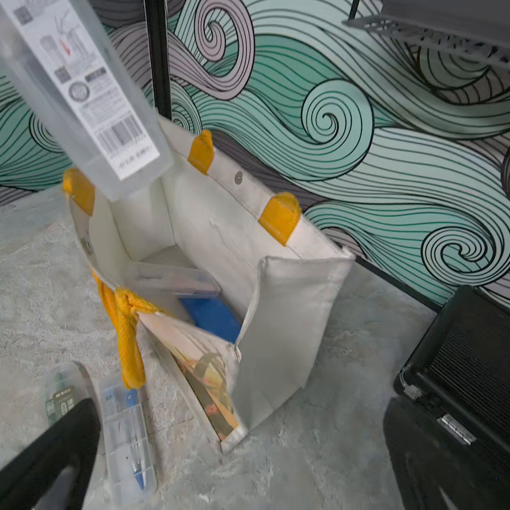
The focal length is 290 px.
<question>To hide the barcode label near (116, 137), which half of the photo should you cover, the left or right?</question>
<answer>Left</answer>
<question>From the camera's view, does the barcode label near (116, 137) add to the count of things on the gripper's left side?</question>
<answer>Yes</answer>
